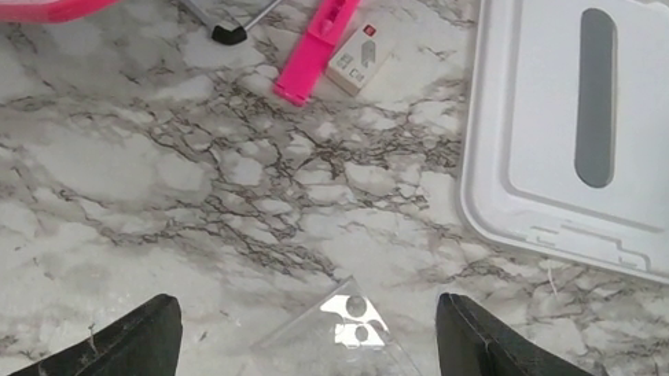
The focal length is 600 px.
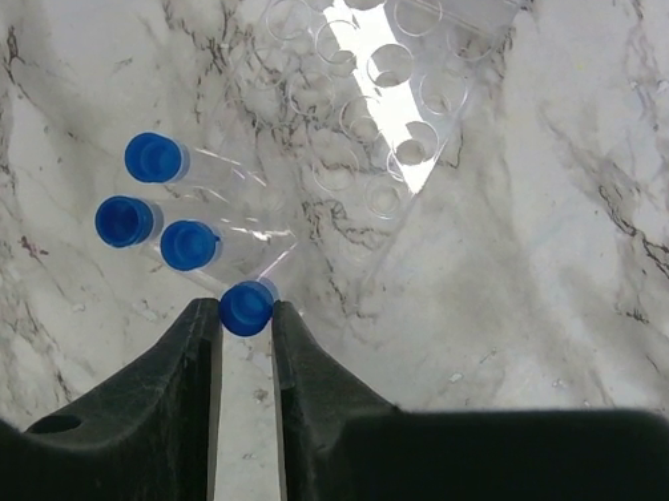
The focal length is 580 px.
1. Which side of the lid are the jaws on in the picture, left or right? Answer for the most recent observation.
right
